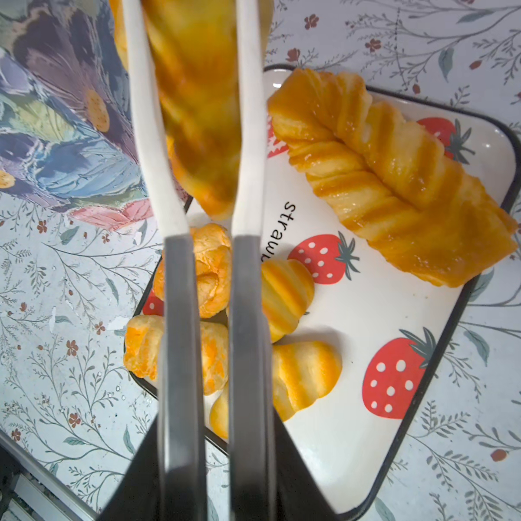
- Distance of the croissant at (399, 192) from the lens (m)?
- around 0.244 meters
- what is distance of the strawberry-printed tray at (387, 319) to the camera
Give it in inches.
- around 10.2 inches
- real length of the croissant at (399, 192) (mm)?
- around 223 millimeters
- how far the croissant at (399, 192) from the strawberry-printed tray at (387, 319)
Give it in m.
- around 0.104 meters
